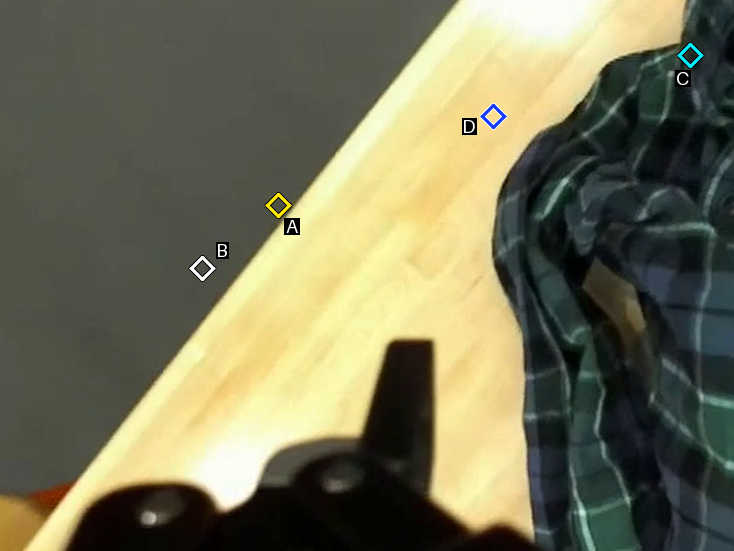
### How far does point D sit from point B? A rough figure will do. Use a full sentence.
distance from point B to point D is roughly 1.5 m

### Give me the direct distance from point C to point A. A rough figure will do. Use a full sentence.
distance from point C to point A is roughly 1.6 m

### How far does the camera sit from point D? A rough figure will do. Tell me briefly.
Measured from the camera, point D is 0.7 m away.

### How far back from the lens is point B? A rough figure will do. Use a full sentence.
Judging by eye, point B is 2.2 m from the camera.

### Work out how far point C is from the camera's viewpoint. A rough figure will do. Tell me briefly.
The camera is separated from point C by 0.5 m.

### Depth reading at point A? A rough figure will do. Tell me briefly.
Point A lies at roughly 2.1 m from the camera.

